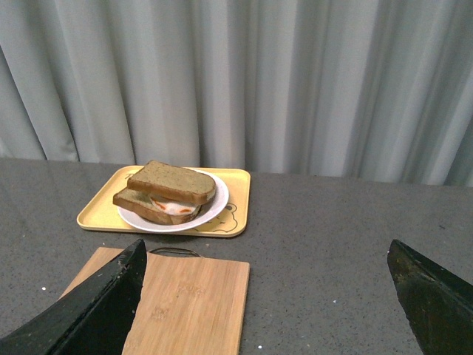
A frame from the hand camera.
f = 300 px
fingertips to the plate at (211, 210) under 20 cm?
a: Yes
b: No
b

